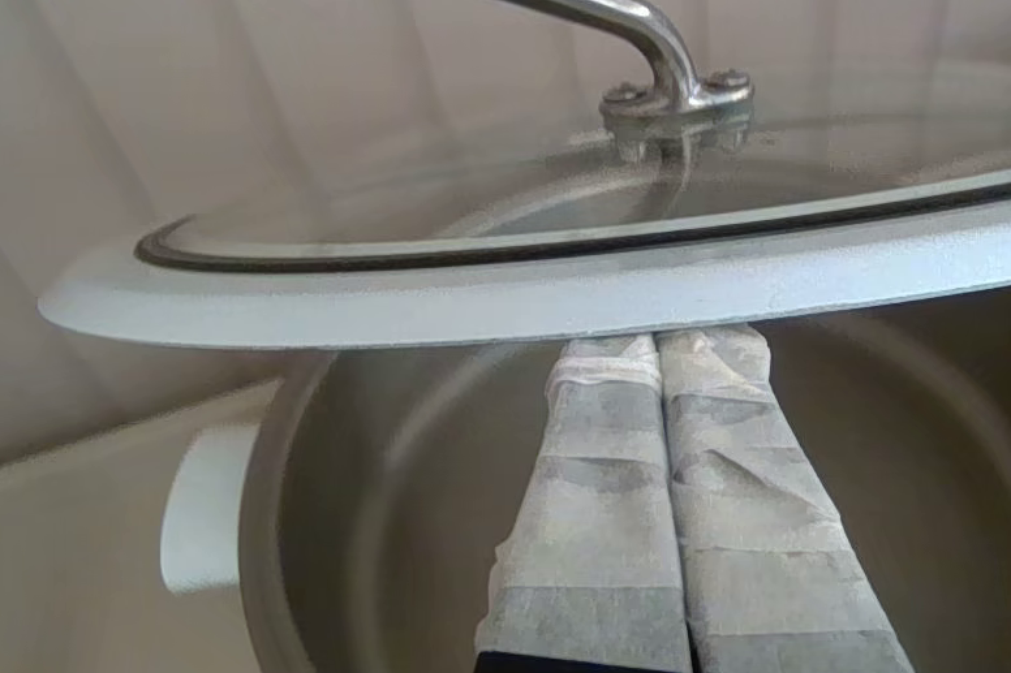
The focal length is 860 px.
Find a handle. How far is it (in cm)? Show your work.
Pixel: (203, 501)
Edges: (195, 590), (215, 428)
Size in the image = √((215 − 195)² + (590 − 428)²) = 163 px
Actual size ≈ 6.6 cm
Depth = focal length × actual size ÷ size in the image = 860 × 6.6 ÷ 163 = 34.8 cm
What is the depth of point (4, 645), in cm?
40.8
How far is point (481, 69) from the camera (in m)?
0.47
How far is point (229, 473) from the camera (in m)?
0.34
